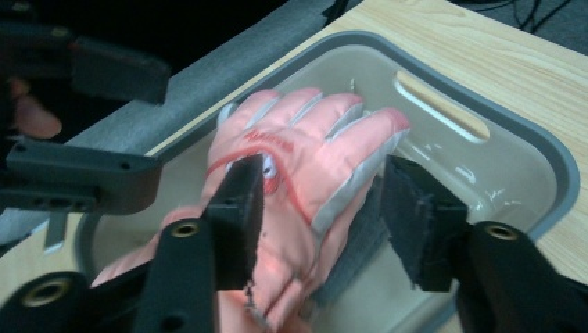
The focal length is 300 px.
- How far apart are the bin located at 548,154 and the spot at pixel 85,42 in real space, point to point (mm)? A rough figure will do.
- 239 mm or so.
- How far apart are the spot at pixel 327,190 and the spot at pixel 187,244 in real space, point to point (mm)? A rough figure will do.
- 103 mm or so.
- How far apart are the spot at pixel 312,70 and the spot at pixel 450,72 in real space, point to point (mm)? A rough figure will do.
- 156 mm or so.
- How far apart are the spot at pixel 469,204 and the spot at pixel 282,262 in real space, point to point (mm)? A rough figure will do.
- 176 mm or so.
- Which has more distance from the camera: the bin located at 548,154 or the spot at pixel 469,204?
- I think the spot at pixel 469,204.
